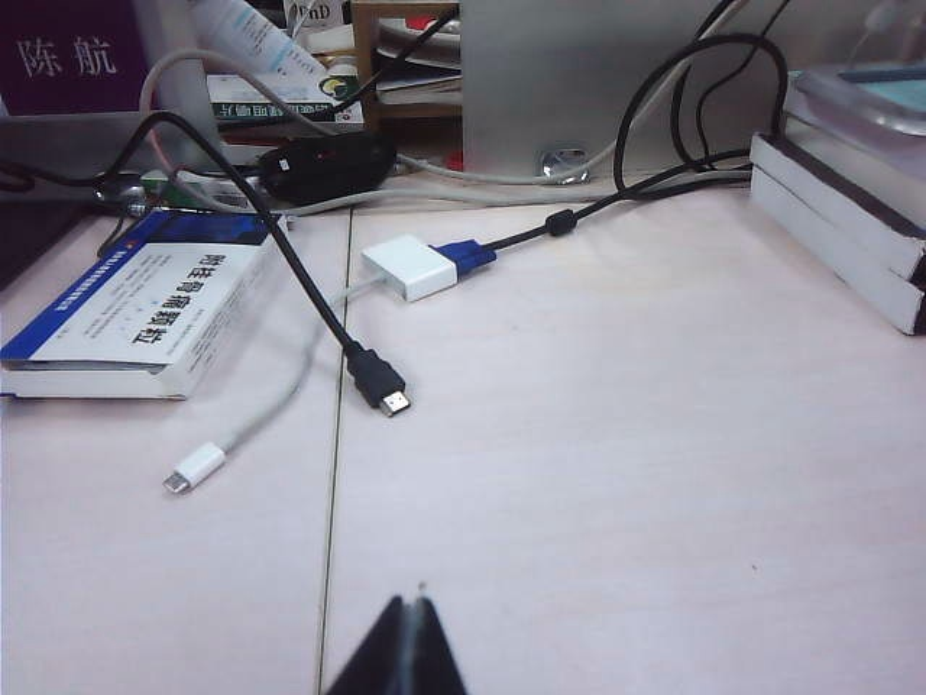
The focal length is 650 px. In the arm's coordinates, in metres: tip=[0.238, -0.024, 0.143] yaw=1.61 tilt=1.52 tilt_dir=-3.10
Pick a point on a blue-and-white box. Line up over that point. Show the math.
Blue-and-white box: at (139, 304)
Spot straight below the gripper: below the image
Offset right in the image ≈ -0.189 m
Offset up in the image ≈ 0.271 m
Image right, in the arm's axes = (cos(yaw), sin(yaw)) = (cos(1.61), sin(1.61)) = (-0.039, 0.999)
Image up, in the arm's axes = (-sin(yaw), cos(yaw)) = (-0.999, -0.039)
Move = offset right × image right + offset up × image up = -0.189 × (-0.039, 0.999) + 0.271 × (-0.999, -0.039) = (-0.263, -0.199) m
Goal = tip + move = (0.238, -0.024) + (-0.263, -0.199) = (-0.025, -0.223) m
Distance to move = √((-0.263)² + (-0.199)²) = 0.330 m
Already lined up (within 0.02 m)? 0.330 ≥ 0.02, so no
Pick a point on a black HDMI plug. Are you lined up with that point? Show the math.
Black HDMI plug: at (378, 384)
Spot straight below the gripper: below the image
Offset right in the image ≈ -0.047 m
Offset up in the image ≈ 0.211 m
Image right, in the arm's axes = (cos(yaw), sin(yaw)) = (cos(1.61), sin(1.61)) = (-0.039, 0.999)
Image up, in the arm's axes = (-sin(yaw), cos(yaw)) = (-0.999, -0.039)
Move = offset right × image right + offset up × image up = -0.047 × (-0.039, 0.999) + 0.211 × (-0.999, -0.039) = (-0.209, -0.055) m
Goal = tip + move = (0.238, -0.024) + (-0.209, -0.055) = (0.029, -0.079) m
Distance to move = √((-0.209)² + (-0.055)²) = 0.216 m
Lined up (within 0.02 m)? 0.216 ≥ 0.02, so no
